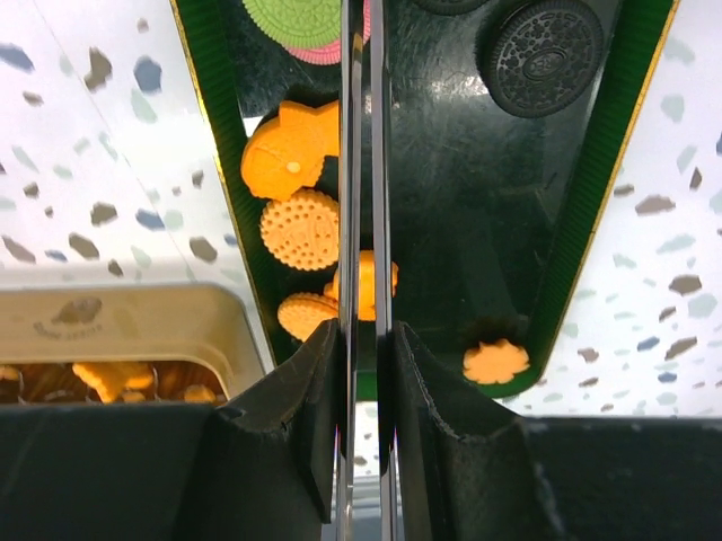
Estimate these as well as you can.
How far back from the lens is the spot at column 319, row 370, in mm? approx. 98 millimeters
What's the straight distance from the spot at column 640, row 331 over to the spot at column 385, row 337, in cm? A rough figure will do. approx. 26 centimeters
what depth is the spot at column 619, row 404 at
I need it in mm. approx. 366 millimeters
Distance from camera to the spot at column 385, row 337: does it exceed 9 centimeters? yes
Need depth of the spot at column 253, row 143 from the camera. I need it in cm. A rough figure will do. approx. 20 centimeters
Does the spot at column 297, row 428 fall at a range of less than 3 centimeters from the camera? no
